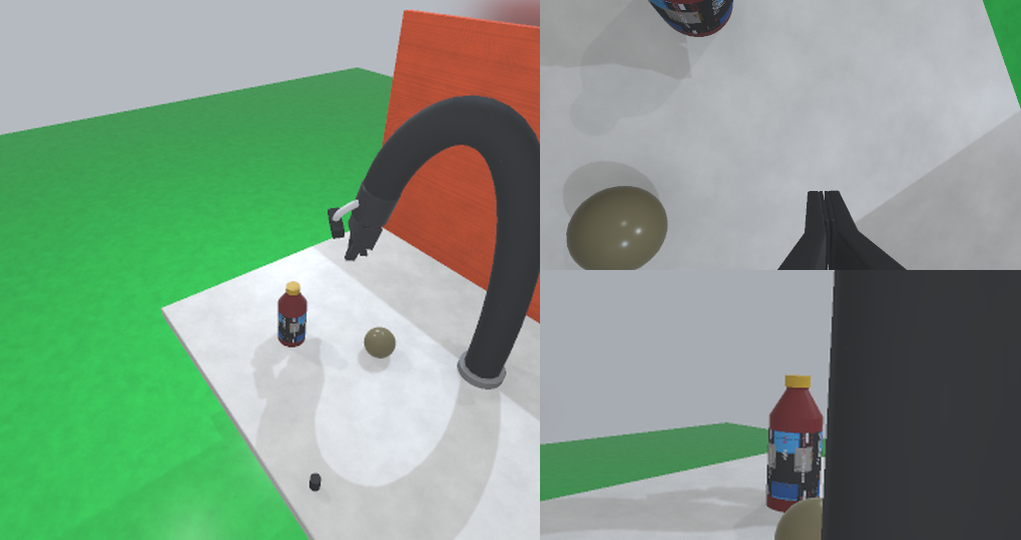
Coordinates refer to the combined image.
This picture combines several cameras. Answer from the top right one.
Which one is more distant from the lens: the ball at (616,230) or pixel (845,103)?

Pixel (845,103)

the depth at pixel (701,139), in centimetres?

27.0 centimetres

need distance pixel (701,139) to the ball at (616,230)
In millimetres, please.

98 millimetres

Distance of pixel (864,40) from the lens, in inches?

11.2 inches

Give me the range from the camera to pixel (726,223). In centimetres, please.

28.3 centimetres

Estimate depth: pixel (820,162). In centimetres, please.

29.2 centimetres

